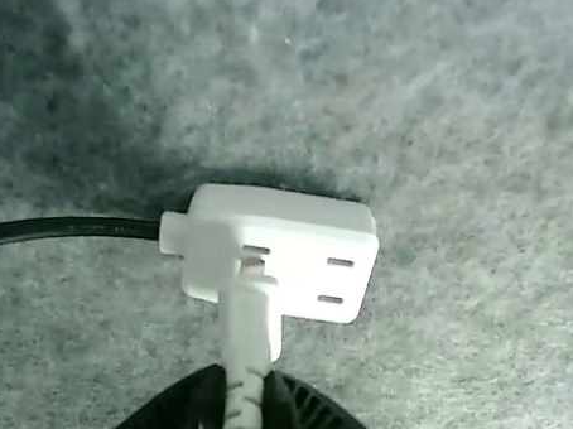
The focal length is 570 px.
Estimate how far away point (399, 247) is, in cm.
15.3
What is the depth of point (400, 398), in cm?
18.9
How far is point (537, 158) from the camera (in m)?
0.141
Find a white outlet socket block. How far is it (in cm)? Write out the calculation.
Location: (316, 242)
Edge pixels: (160, 233), (372, 266)
Size in the image = sqrt((372 - 160)^2 + (266 - 233)^2) = 215 px
Real size ≈ 5.3 cm
Distance from the camera = focal length * real size / size in the image = 570 * 5.3 / 215 = 14.1 cm
